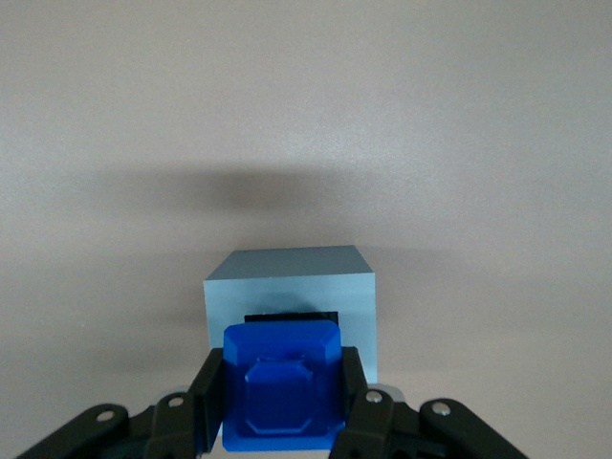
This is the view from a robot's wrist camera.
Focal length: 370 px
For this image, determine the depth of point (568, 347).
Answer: 28.8 centimetres
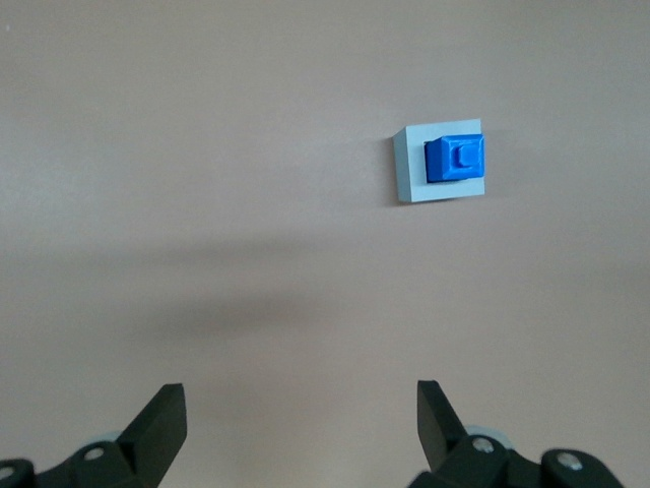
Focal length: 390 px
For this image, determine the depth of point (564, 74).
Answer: 53.9 centimetres
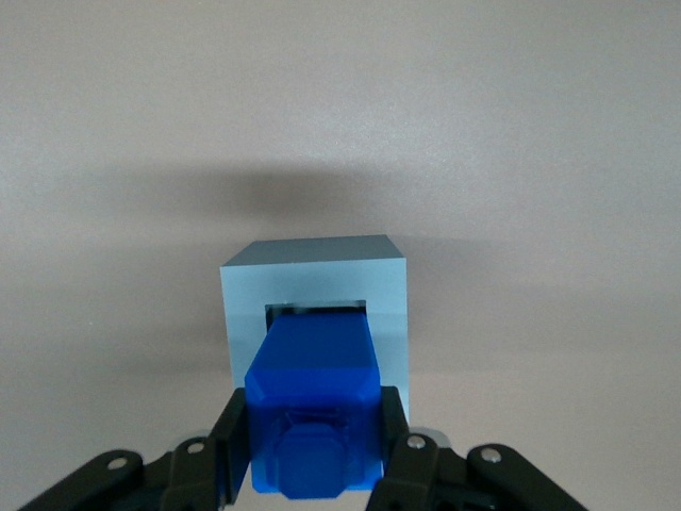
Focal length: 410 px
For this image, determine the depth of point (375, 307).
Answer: 20.9 centimetres
